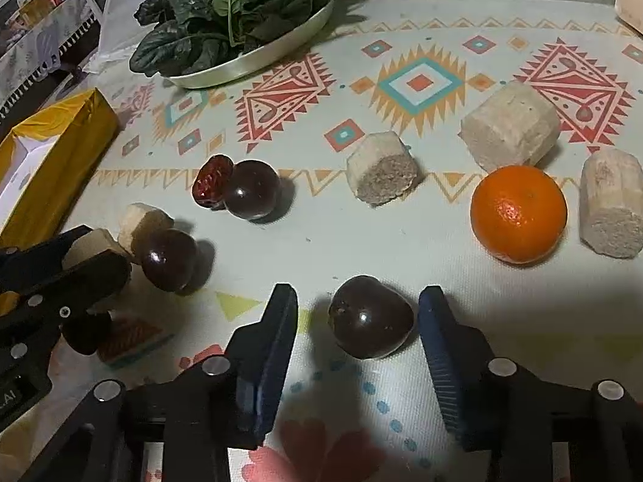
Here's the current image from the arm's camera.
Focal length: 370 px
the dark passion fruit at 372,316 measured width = 0.03 metres
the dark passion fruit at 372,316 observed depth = 0.11 metres
